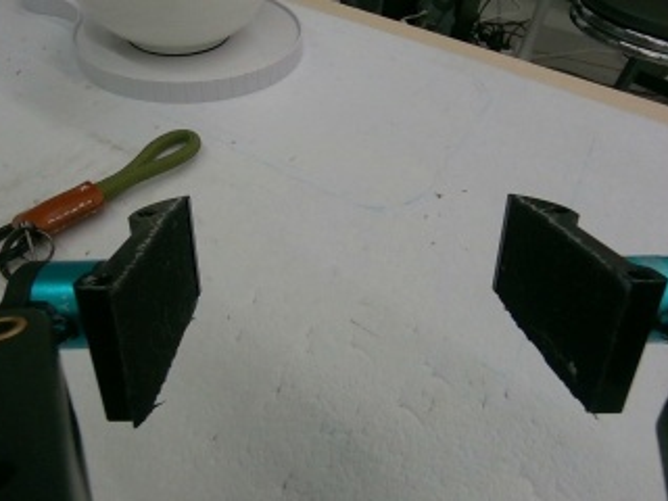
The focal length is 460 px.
Please report how much more distance separates the camera from point column 389, row 347 than from point column 59, row 301. [cm] Round it. about 11 cm
Give me the depth of point column 34, row 287. [cm] Round it. about 8 cm
How far does point column 40, row 134 lie from the point of view of this shot in cm? Round it. about 26 cm
Say whether point column 604, row 330 sits closer to the lens than point column 531, row 426 does. (yes/no) yes
